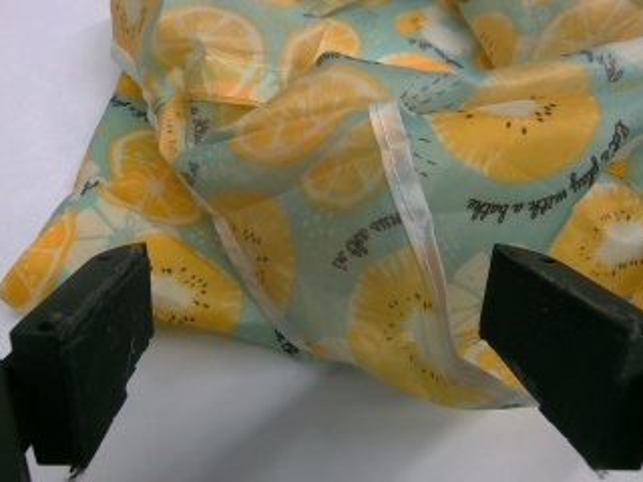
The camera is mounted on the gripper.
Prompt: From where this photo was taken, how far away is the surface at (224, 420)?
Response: 14.3 centimeters

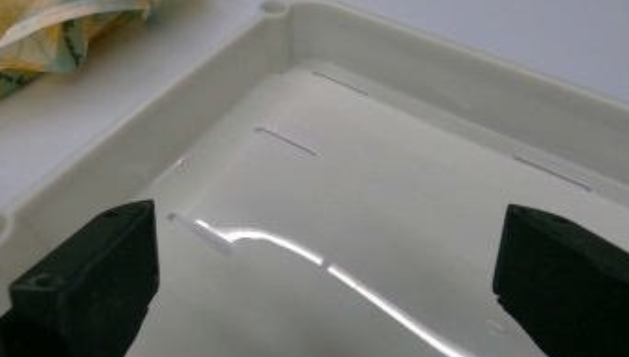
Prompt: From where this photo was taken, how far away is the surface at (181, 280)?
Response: 15.3 centimeters

